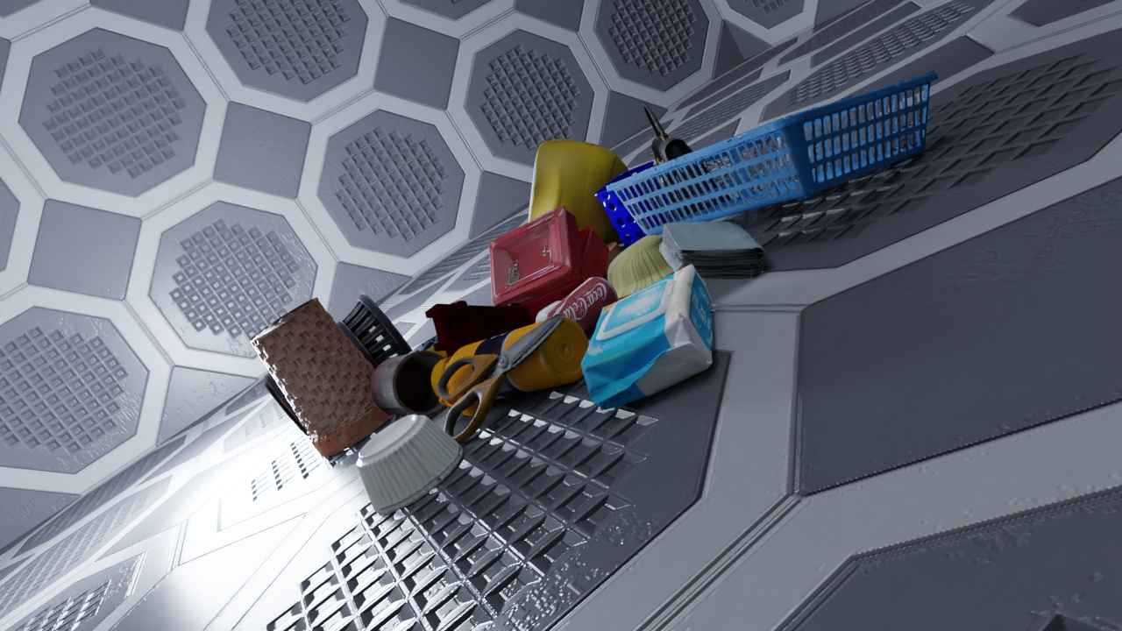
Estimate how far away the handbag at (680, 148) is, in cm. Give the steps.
Opposite edges: (648, 107), (699, 208)
Physical span ≈ 18.2 cm
Apparent span = √((699 - 648)² + (208 - 107)²) = 113 px
Focal length ≈ 800 px
Depth = focal length × physical span / apparent span = 800 × 18.2 / 113 = 128.8 cm
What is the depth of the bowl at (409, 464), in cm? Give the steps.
Opposite edges: (371, 503), (460, 444)
Physical span ≈ 11.7 cm
Apparent span = √((460 - 371)² + (503 - 444)²) = 107 px
Depth = focal length × physical span / apparent span = 800 × 11.7 / 107 = 87.5 cm
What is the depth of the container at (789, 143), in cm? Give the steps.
Opposite edges: (601, 201), (929, 93)
Physical span ≈ 43.6 cm
Apparent span = √((929 - 601)² + (201 - 93)²) = 345 px
Depth = focal length × physical span / apparent span = 800 × 43.6 / 345 = 101.1 cm
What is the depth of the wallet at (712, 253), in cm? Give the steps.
Opposite edges: (659, 249), (763, 249)
Physical span ≈ 11.9 cm
Apparent span = 763 - 659 = 104 px
Depth = focal length × physical span / apparent span = 800 × 11.9 / 104 = 91.5 cm
